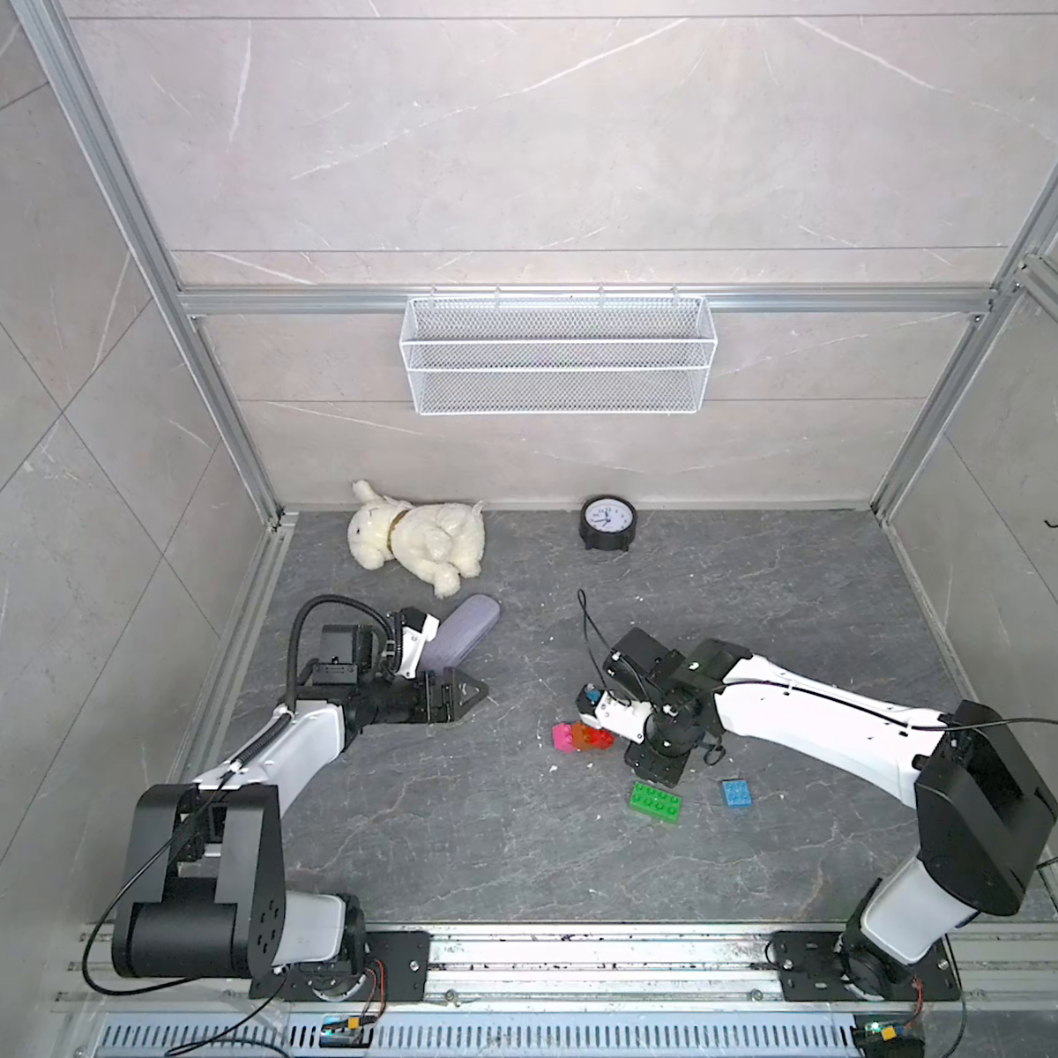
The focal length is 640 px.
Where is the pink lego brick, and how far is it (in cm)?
(562, 737), 90.4 cm
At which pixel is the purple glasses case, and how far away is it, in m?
(460, 629), 1.019 m
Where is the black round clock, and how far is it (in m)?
(608, 522), 1.174 m
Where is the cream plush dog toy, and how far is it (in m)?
(440, 543), 1.032 m
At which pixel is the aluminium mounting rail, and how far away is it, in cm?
(501, 992), 74.4 cm
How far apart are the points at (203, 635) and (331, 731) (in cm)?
54.8
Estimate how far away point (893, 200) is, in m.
0.848
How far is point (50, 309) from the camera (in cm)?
72.8
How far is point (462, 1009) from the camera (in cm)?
72.7
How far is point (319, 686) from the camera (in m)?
0.681
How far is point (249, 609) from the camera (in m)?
1.122
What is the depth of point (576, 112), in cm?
76.2
